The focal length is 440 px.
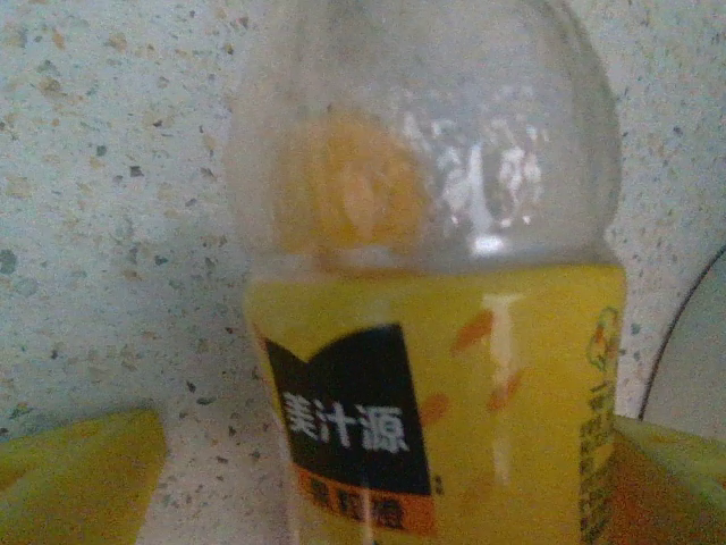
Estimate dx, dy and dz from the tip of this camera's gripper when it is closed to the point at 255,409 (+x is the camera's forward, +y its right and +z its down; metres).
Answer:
(0.009, -0.026, -0.003)

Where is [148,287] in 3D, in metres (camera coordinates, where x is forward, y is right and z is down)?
(0.094, -0.046, 0.003)

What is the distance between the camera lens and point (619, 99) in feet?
0.459

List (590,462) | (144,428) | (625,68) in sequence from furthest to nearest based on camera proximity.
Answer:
(625,68), (144,428), (590,462)

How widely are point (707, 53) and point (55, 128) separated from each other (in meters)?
0.200

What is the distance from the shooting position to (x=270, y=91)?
0.101 metres

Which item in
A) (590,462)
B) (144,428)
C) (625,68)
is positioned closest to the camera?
(590,462)

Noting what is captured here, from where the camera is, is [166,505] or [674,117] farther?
[674,117]

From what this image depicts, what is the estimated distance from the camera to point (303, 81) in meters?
0.101

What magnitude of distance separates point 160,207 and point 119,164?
0.012 meters

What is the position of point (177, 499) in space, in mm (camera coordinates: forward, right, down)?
(96, -41, 50)

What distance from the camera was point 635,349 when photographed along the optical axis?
0.467 feet

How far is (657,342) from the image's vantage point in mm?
146

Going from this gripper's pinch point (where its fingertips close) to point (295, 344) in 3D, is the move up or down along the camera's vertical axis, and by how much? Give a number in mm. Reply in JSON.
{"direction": "up", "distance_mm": 24}

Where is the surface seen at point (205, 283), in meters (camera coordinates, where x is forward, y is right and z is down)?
(0.098, -0.035, 0.003)

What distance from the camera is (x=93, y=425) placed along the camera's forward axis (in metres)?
0.082

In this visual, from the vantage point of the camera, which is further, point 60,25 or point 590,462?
point 60,25

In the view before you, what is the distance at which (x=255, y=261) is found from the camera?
100 mm

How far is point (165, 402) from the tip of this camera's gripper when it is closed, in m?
0.045

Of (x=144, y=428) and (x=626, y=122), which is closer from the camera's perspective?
(x=144, y=428)

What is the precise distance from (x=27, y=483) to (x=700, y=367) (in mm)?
165

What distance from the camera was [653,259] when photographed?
145mm

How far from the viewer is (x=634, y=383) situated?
14.2 centimetres

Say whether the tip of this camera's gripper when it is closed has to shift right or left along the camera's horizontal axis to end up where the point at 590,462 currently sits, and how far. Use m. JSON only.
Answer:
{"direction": "right", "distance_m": 0.032}

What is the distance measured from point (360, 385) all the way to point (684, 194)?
0.488 ft

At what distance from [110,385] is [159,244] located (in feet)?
0.102
